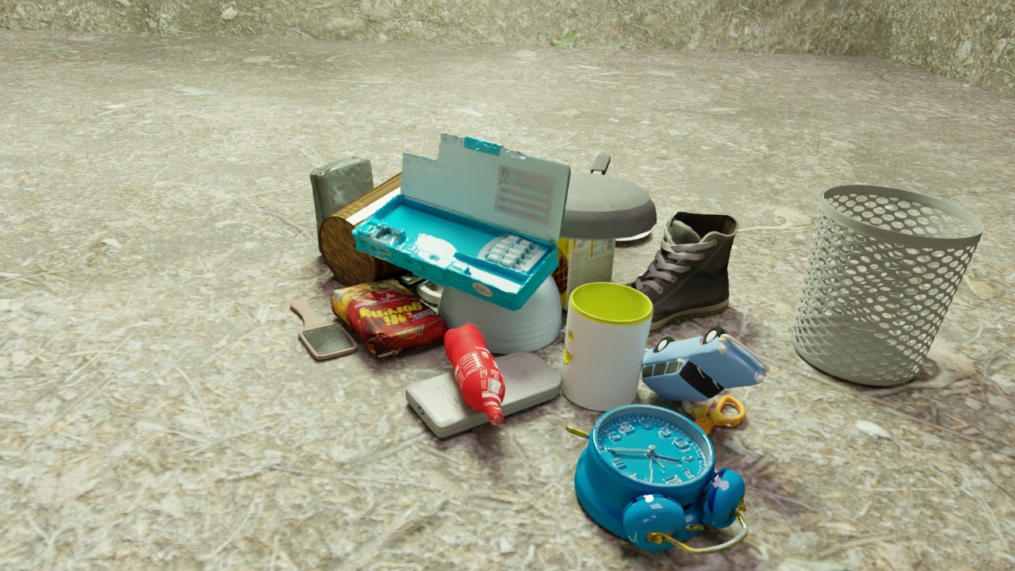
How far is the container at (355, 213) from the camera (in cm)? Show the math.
Opposite edges: (395, 174), (394, 276)
Physical size across the view: about 13.4 cm
Size in pixels = sqrt((395 - 394)^2 + (276 - 174)^2) = 102 px
Focal length: about 730 px
Distance from the camera = focal length * physical size / size in pixels = 730 * 13.4 / 102 = 95.9 cm
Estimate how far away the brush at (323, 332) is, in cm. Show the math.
Opposite edges: (291, 301), (341, 356)
Physical size across the view: about 8.5 cm
Size in pixels = sqrt((341 - 291)^2 + (356 - 301)^2) = 74 px
Distance from the camera = focal length * physical size / size in pixels = 730 * 8.5 / 74 = 83.9 cm
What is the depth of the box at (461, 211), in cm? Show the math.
Opposite edges: (378, 208), (552, 272)
Physical size across the view: about 20.9 cm
Size in pixels = sqrt((552 - 378)^2 + (272 - 208)^2) = 185 px
Distance from the camera = focal length * physical size / size in pixels = 730 * 20.9 / 185 = 82.5 cm
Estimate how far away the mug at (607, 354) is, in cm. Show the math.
Opposite edges: (613, 282), (598, 411)
Physical size across the view: about 13.1 cm
Size in pixels = sqrt((613 - 598)^2 + (411 - 282)^2) = 130 px
Distance from the camera = focal length * physical size / size in pixels = 730 * 13.1 / 130 = 73.6 cm
